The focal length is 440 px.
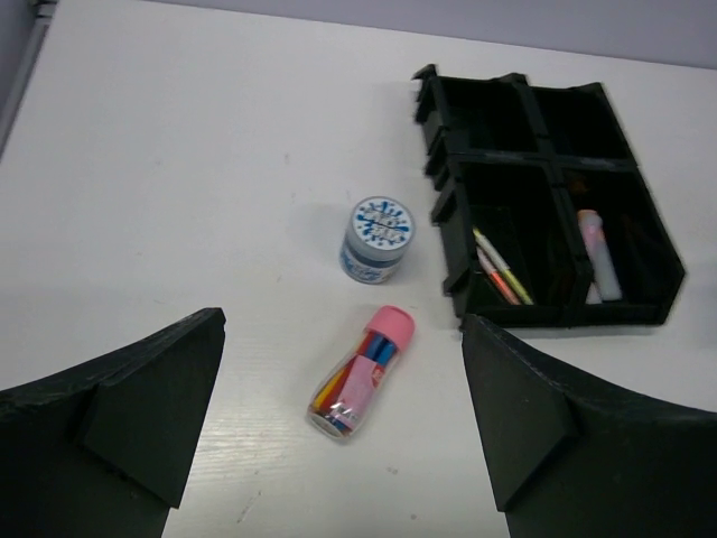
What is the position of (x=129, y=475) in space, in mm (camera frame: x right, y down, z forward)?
(-47, 42, 90)

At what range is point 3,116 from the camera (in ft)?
1.59

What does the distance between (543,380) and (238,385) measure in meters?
0.35

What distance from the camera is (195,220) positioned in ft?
1.52

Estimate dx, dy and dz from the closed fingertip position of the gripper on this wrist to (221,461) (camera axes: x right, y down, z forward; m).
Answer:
(-0.109, 0.141, 0.217)

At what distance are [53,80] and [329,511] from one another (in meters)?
0.56

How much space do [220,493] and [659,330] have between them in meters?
0.50

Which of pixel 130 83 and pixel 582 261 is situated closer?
pixel 582 261

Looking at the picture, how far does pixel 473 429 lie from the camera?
1.367 ft

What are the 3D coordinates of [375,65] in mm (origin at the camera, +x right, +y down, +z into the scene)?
(25, -296, 626)

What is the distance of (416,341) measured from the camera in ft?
1.47

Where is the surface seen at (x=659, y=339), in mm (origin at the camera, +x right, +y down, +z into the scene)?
(346, 76, 501)

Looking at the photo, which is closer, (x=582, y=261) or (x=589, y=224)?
(x=582, y=261)

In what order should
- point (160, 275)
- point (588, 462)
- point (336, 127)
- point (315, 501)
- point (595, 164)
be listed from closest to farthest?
point (588, 462), point (315, 501), point (160, 275), point (595, 164), point (336, 127)

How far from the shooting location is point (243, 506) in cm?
35.5

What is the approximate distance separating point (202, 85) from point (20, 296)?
12.53 inches

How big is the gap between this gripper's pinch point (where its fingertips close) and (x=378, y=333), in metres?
0.26

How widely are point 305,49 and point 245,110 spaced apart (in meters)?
0.15

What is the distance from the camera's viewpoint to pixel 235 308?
428mm

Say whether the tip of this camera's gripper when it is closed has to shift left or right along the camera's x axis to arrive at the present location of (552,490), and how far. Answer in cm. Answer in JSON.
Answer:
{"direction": "right", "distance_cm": 4.2}

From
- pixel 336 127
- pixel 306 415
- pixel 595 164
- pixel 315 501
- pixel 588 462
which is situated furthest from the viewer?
pixel 336 127

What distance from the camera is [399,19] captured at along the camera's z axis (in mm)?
659

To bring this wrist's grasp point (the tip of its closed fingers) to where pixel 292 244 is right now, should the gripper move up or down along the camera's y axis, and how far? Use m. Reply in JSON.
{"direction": "up", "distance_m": 0.046}

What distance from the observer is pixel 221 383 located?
39.4cm

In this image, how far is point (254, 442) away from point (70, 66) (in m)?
0.49

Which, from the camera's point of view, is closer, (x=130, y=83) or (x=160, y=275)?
(x=160, y=275)

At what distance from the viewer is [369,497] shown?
0.37 meters
